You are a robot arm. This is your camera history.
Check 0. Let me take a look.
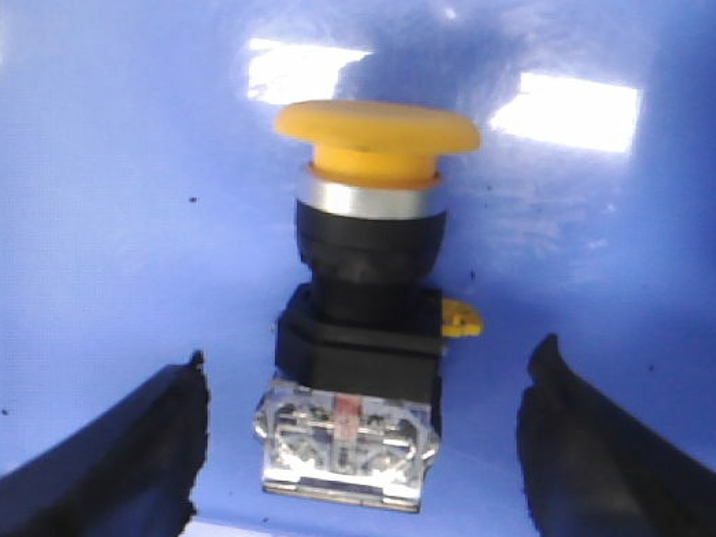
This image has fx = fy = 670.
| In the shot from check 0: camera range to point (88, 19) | 14.9 centimetres. |
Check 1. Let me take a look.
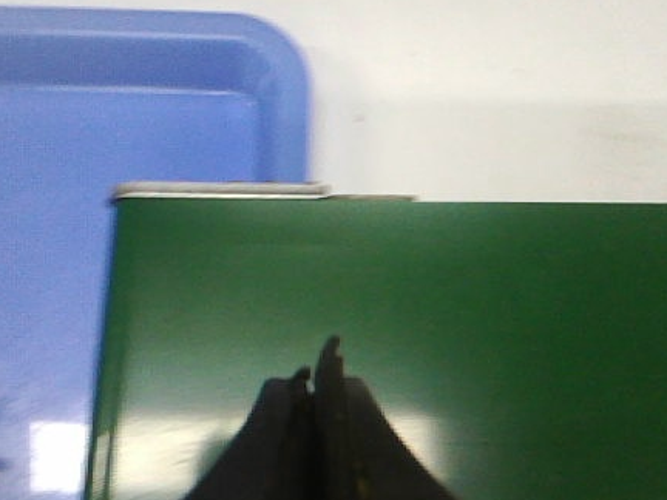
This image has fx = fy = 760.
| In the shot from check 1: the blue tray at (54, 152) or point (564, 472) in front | Point (564, 472). |
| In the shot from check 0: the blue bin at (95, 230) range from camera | 16.1 centimetres. |
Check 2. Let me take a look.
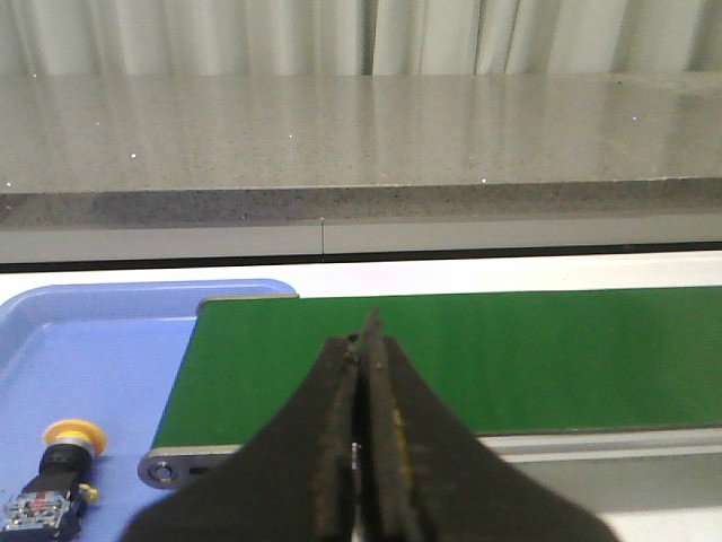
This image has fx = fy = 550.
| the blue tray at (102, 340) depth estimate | 49.6 centimetres. |
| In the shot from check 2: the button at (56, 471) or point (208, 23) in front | The button at (56, 471). |
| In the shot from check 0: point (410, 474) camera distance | 13.5 centimetres. |
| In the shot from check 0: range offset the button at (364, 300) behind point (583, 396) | 2.8 centimetres. |
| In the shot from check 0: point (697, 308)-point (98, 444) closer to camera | Point (98, 444). |
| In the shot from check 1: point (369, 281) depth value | 27.1 centimetres. |
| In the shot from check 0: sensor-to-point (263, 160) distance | 15.2 centimetres. |
